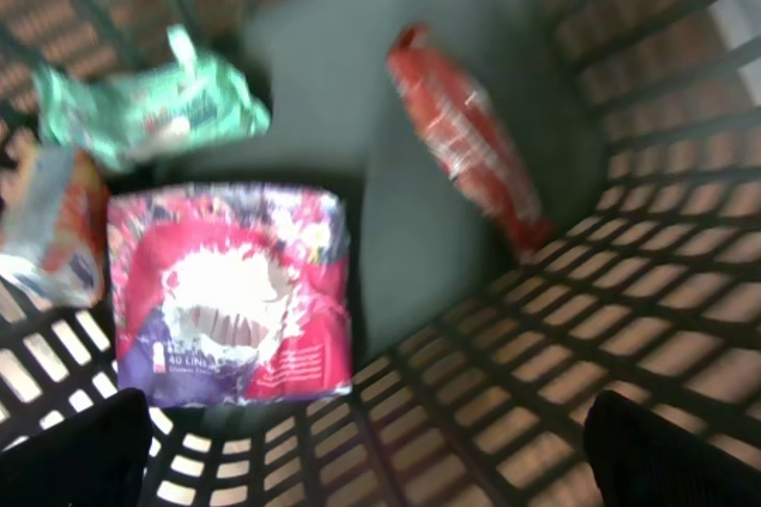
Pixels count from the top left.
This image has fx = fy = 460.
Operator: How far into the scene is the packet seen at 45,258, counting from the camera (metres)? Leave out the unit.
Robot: 0.210
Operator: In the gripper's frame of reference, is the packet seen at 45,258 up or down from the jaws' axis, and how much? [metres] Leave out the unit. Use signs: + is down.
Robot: +0.022
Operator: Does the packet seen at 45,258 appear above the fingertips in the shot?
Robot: yes
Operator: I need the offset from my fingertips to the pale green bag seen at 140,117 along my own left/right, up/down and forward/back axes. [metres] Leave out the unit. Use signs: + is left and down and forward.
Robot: +0.123, -0.029, +0.188
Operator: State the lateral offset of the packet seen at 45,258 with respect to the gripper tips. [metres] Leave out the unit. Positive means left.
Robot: +0.147
